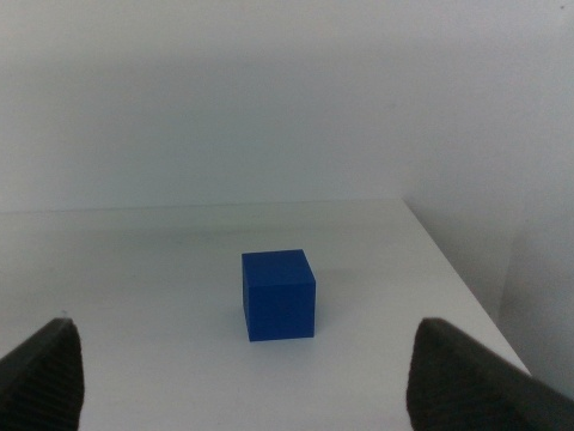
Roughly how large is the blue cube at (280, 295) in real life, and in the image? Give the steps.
Actual size ≈ 6.7 cm
Endpoints: (277, 252), (283, 339)
Apparent size = √((283 - 277)² + (339 - 252)²) = 87 px
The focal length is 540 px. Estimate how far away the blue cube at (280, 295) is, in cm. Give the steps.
Distance = focal length × actual size / apparent size = 540 × 6.7 / 87 = 41.6 cm
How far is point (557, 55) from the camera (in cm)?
58.4
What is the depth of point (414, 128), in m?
0.630
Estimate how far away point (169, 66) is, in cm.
59.8
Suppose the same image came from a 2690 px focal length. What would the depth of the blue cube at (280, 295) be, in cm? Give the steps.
Distance = focal length × actual size / apparent size = 2690 × 6.7 / 87 = 207.2 cm
